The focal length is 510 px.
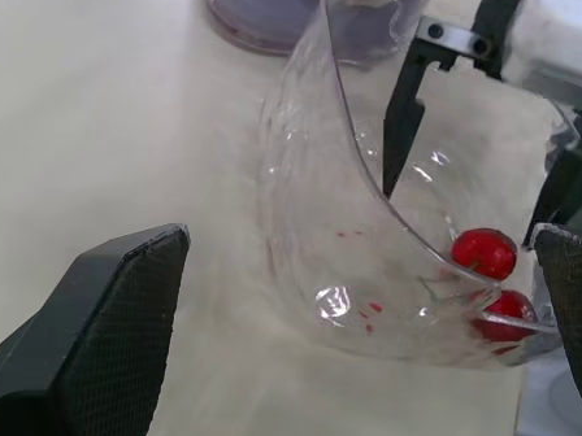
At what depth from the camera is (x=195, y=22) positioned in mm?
318

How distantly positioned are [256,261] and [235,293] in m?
0.019

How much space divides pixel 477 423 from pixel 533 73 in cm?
14.5

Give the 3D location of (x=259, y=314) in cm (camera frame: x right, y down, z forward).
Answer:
(-1.3, 4.0, 21.5)

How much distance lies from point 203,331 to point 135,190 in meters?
0.074

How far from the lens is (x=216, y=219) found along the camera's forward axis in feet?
0.776

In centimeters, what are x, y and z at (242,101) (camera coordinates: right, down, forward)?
(-2.7, -6.6, 28.7)

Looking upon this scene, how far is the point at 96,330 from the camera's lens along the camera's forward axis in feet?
0.212

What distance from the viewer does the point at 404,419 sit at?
0.672 ft

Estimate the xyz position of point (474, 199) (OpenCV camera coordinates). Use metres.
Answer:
(0.108, -0.011, 0.294)

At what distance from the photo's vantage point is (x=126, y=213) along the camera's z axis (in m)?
0.225

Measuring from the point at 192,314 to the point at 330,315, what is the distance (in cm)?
5.9

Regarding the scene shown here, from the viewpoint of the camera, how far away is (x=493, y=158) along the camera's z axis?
321mm

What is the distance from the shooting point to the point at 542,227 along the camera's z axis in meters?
0.100

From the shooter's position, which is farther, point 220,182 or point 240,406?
point 220,182

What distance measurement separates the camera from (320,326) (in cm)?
21.9

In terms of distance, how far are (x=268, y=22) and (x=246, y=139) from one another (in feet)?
0.275

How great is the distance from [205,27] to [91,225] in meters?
0.161

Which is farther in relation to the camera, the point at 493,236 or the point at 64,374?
the point at 493,236

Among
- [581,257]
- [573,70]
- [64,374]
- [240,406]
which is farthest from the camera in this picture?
[240,406]

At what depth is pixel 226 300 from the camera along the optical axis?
0.705 feet

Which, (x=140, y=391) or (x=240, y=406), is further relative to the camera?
(x=240, y=406)

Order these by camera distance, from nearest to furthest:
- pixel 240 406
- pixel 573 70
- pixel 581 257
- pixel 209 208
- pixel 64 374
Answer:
pixel 64 374, pixel 581 257, pixel 573 70, pixel 240 406, pixel 209 208
